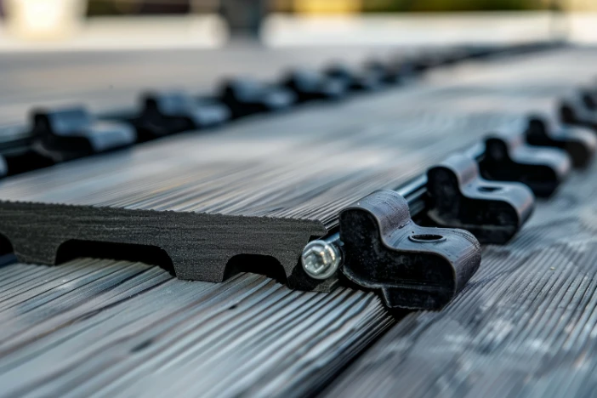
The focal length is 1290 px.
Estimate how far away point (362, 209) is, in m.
0.302
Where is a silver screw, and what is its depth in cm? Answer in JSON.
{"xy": [321, 258], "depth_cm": 30.1}
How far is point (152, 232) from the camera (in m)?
0.325
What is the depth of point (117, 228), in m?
0.329
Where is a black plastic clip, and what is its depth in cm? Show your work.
Location: (404, 253)
Endpoints: (339, 221), (465, 282)
Size in pixels = √((465 − 339)² + (282 − 221)²) = 140 px
Real size ≈ 3.3 cm
Distance = focal length × real size / size in pixels = 1290 × 3.3 / 140 = 30.4 cm
